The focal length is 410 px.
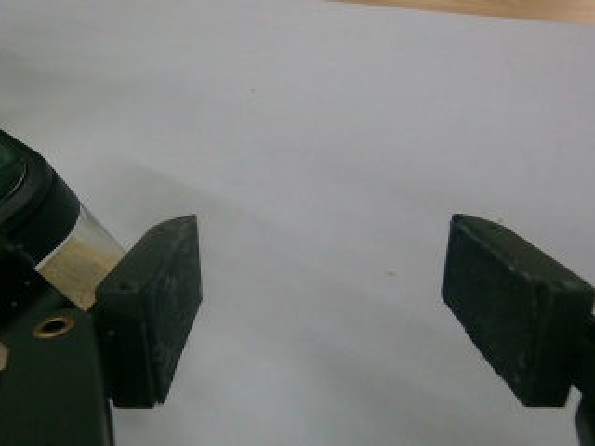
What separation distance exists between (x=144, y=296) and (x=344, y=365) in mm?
109

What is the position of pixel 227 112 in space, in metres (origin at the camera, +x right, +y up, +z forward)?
(-0.047, 0.074, 0.271)

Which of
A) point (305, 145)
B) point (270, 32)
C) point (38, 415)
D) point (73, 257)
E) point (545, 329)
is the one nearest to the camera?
point (38, 415)

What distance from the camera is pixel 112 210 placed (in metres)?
0.23

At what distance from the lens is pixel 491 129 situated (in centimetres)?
22.0

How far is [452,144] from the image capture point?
8.60 inches

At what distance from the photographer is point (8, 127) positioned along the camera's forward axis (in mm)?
307

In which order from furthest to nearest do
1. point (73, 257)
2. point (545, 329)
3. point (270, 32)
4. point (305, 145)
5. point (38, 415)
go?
point (270, 32) > point (305, 145) > point (73, 257) > point (545, 329) > point (38, 415)

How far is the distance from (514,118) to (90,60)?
33.9cm

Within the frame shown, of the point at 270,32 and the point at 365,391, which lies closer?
the point at 365,391

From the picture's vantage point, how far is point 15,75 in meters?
0.36

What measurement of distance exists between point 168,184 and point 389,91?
0.485 ft

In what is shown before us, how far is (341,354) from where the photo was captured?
160mm

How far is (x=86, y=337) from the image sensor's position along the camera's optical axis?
2.43 inches

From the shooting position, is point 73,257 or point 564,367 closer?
point 564,367

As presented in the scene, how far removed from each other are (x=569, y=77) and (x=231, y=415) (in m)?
0.25

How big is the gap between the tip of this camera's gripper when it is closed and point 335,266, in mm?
74

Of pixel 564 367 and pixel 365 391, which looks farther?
pixel 365 391

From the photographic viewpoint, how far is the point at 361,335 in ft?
0.54

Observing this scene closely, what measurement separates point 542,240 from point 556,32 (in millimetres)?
169

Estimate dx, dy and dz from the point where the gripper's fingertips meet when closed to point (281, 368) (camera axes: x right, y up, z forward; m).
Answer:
(-0.013, -0.052, 0.048)

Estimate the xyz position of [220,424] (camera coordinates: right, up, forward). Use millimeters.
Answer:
(-29, -76, 152)

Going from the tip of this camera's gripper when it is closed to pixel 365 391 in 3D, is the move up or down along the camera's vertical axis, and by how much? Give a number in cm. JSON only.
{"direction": "down", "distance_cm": 5.6}

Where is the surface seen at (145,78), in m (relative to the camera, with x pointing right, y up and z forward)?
(-0.120, 0.114, 0.316)

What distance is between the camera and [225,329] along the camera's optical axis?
0.576 feet

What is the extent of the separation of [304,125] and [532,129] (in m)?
0.13

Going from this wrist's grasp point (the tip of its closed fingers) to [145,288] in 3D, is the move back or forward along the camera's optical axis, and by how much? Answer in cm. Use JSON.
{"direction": "back", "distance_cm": 4.4}
